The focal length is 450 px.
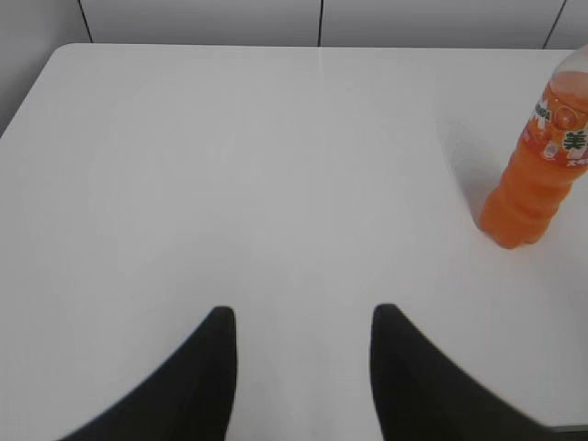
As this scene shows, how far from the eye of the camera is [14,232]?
43.8 centimetres

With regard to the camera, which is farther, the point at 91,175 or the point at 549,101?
the point at 91,175

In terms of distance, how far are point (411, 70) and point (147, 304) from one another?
0.492 m

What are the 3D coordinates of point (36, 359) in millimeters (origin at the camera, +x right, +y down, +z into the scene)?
(-201, 120, 356)

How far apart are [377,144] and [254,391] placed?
324 millimetres

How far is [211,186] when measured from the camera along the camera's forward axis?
19.24 inches

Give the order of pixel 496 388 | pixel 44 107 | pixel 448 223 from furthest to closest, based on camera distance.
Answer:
pixel 44 107, pixel 448 223, pixel 496 388

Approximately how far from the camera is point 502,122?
1.933ft

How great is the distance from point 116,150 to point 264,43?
0.391m

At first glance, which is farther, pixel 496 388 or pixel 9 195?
pixel 9 195

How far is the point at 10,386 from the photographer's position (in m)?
0.342

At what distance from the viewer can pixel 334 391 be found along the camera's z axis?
346 millimetres

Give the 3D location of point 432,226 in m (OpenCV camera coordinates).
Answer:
(0.141, 0.021, 0.463)

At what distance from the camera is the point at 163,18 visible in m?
0.776

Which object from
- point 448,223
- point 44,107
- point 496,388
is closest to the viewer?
point 496,388

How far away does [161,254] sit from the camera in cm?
42.7

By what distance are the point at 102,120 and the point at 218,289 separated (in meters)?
0.290

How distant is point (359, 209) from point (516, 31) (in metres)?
0.535

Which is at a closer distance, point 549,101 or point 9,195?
point 549,101

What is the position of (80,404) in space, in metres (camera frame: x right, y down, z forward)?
(-0.158, 0.147, 0.336)

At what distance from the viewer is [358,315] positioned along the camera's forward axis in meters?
0.391

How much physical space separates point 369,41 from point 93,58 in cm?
45.3

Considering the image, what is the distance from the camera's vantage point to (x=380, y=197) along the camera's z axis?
0.489 m
